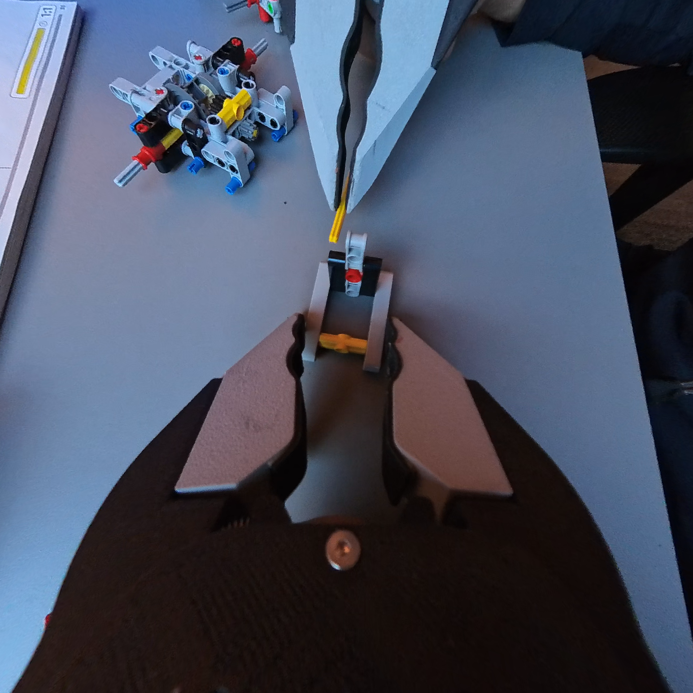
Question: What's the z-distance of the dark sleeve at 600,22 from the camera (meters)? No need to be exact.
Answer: 0.21 m

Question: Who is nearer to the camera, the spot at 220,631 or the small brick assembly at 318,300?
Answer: The spot at 220,631

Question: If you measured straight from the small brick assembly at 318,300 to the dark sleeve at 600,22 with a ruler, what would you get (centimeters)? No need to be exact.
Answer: 30 cm

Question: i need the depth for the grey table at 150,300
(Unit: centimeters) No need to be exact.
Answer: 15 cm

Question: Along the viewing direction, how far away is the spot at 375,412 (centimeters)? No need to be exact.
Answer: 15 cm

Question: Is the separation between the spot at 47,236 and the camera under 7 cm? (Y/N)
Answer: N

